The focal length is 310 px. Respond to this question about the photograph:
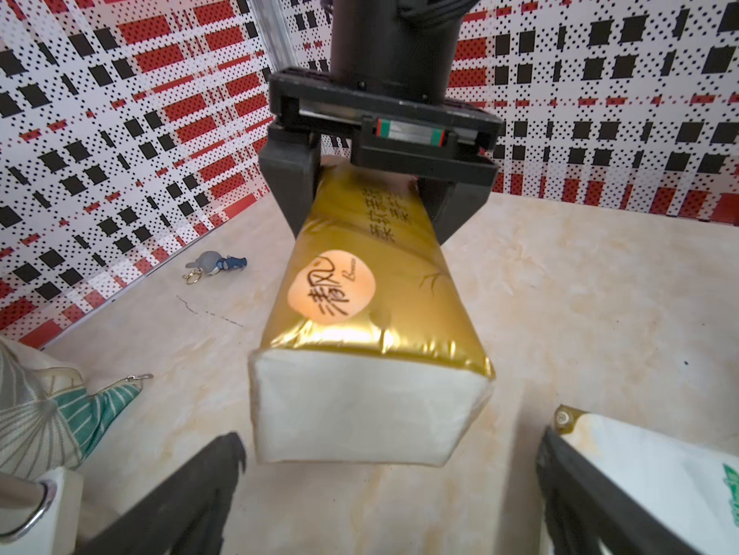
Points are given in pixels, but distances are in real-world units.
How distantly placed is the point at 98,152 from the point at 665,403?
71.2 cm

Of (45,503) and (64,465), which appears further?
(64,465)

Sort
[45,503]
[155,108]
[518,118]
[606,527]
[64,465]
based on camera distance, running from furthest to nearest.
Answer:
[155,108]
[518,118]
[64,465]
[45,503]
[606,527]

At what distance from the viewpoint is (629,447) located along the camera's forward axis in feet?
0.516

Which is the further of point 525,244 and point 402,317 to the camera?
point 525,244

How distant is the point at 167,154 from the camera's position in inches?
21.24

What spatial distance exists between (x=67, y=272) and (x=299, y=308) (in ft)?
1.910

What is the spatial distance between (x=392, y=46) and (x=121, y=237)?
575mm

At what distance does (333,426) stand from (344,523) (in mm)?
147

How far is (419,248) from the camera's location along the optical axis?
129 millimetres

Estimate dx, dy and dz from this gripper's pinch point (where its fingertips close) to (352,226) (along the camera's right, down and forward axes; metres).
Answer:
(-0.012, -0.069, 0.033)

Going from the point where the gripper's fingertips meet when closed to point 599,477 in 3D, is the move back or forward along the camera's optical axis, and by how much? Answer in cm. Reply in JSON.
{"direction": "back", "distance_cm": 2.5}

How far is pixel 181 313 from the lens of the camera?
42.0 centimetres

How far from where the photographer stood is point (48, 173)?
443mm

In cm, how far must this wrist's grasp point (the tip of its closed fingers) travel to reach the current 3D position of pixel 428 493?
15.2

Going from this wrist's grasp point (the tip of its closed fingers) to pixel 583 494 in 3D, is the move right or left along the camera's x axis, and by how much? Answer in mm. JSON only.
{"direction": "right", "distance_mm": 44}

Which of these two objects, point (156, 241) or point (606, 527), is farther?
point (156, 241)

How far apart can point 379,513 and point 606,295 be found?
26.7 centimetres

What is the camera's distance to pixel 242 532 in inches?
8.88

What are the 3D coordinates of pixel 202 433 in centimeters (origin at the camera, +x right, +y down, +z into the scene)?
(-14.9, 13.1, 28.8)

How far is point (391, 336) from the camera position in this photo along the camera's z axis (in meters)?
0.095

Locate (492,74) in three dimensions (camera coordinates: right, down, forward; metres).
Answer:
(0.175, -0.269, 0.430)

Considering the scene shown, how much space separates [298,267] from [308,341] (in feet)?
0.102

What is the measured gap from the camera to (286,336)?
0.301 feet

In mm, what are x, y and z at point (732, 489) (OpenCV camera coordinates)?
(168, 92, 136)

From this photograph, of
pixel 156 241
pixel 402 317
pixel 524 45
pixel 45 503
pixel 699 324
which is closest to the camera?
pixel 402 317

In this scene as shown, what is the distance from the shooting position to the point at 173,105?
52.5 centimetres
